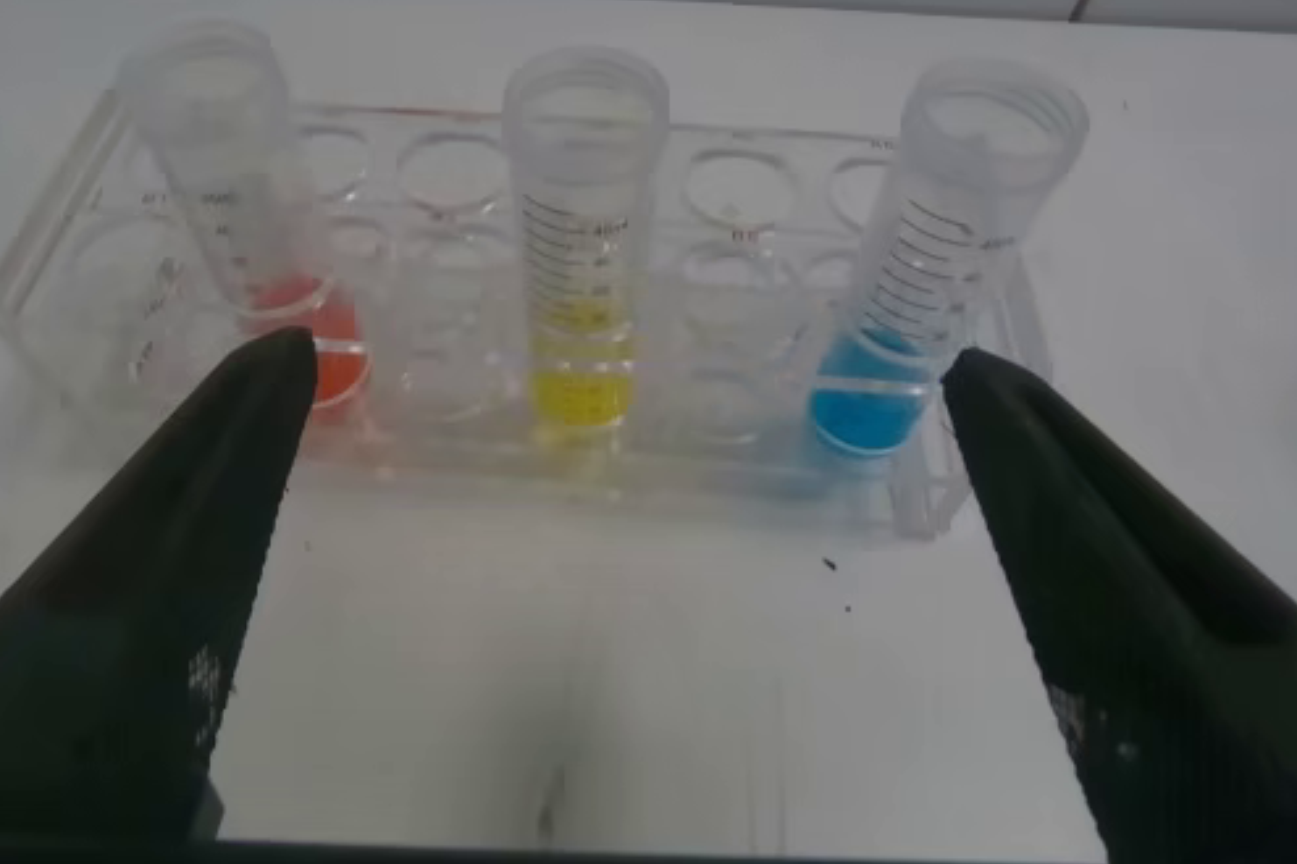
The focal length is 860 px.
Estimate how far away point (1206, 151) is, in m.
0.326
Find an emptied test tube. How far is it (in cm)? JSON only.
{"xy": [993, 119], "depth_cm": 16.0}
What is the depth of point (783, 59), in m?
0.359
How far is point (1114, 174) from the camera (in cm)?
31.8
